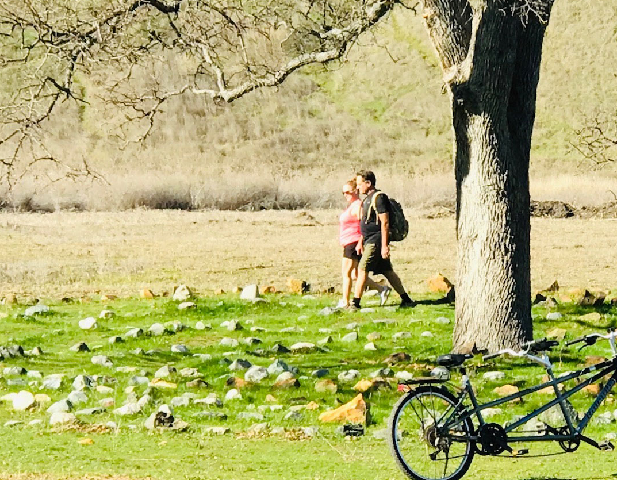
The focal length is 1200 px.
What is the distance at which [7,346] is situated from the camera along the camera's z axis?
661 inches

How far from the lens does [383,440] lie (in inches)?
447

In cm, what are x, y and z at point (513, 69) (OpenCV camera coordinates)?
(266, -222, 1549)

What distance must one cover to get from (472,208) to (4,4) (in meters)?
6.74

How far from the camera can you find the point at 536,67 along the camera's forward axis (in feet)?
53.0

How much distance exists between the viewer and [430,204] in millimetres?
63253

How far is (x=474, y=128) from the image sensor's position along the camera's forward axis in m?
15.6

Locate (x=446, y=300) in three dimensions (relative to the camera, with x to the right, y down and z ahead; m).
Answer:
(2.44, 1.08, 21.07)

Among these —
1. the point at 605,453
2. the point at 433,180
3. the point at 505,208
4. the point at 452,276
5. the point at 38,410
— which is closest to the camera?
the point at 605,453

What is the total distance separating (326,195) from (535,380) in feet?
182

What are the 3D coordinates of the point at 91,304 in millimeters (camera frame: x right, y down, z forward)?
(-4032, 1208, 22326)

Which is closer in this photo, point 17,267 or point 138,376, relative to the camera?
point 138,376

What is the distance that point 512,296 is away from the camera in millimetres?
15765

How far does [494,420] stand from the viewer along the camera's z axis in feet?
39.4

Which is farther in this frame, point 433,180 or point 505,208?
point 433,180

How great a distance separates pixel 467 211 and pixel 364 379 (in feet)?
10.1

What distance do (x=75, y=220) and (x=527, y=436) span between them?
4635cm

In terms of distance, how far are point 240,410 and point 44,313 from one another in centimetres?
881

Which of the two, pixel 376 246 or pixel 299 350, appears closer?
pixel 299 350

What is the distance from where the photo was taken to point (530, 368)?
14893 millimetres

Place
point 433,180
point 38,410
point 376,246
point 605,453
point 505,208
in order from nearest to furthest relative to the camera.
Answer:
point 605,453 → point 38,410 → point 505,208 → point 376,246 → point 433,180

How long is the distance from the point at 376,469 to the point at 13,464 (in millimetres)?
3025

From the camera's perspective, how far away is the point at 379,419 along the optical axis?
12.3 m
